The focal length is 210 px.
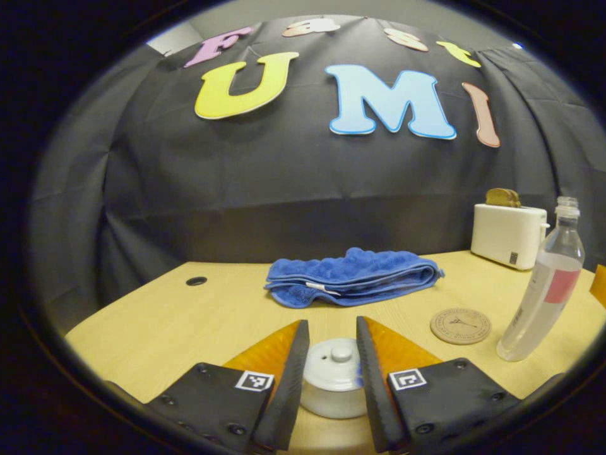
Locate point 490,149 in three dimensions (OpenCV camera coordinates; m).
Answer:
(0.593, -0.302, 0.391)

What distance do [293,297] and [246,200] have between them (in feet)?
1.05

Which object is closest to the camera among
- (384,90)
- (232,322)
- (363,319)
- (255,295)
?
(363,319)

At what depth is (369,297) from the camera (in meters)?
0.33

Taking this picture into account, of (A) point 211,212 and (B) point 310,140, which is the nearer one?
(B) point 310,140

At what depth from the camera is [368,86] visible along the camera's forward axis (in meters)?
0.43

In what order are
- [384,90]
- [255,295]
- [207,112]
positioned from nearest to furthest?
[255,295] → [384,90] → [207,112]

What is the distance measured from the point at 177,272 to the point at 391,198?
661 mm

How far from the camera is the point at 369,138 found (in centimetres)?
46.5

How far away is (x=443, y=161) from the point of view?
439mm

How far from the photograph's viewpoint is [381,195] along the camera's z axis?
482mm

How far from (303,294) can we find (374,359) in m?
0.27

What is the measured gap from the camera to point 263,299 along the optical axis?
367 millimetres

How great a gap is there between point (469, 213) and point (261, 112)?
70.2 cm

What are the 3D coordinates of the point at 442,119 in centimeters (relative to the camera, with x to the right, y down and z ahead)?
(39.5, -37.6, 41.0)

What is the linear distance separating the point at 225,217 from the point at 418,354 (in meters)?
0.56

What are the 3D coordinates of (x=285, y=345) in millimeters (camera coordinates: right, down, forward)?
(-13, 79, 101)

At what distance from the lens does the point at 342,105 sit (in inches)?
18.12

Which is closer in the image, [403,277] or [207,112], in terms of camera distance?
[403,277]

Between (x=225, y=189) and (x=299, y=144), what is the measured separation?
0.25 m

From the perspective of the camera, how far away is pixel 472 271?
337mm

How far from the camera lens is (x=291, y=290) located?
352 mm

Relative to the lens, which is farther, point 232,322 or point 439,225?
point 439,225
